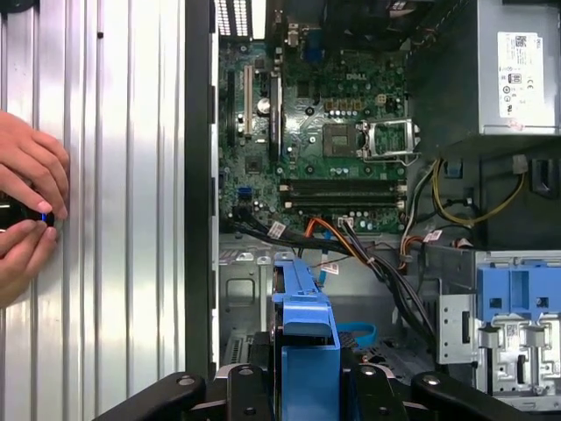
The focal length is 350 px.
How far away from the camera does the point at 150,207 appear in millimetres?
450

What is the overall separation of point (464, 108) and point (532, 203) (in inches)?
5.08

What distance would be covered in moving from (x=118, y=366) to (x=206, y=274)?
26.7 cm

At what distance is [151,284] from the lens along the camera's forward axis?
0.45 m

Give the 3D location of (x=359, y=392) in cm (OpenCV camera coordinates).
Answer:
(2.4, 5.1, 10.0)

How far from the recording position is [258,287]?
45.2cm

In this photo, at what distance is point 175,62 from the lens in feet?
1.50

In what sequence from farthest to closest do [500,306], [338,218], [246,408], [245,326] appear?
1. [245,326]
2. [338,218]
3. [500,306]
4. [246,408]

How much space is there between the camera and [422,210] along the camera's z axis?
1.505 feet

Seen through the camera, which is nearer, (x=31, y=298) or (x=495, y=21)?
(x=495, y=21)

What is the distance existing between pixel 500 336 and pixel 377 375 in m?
0.26

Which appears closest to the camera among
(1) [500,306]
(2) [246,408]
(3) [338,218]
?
(2) [246,408]

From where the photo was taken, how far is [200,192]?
281mm

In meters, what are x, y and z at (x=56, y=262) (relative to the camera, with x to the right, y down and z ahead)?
(-0.285, 0.062, 0.443)

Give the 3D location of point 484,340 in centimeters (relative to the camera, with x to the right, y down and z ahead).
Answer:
(18.1, 11.1, 30.2)

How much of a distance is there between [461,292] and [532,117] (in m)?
0.17

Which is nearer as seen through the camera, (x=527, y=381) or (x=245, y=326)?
(x=527, y=381)

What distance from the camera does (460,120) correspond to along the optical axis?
1.110 feet

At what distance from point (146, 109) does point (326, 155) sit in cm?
24.2

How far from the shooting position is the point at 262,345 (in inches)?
5.44

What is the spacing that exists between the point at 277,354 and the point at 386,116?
1.285 ft

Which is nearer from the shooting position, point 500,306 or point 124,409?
point 124,409

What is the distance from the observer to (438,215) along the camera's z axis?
45.6cm
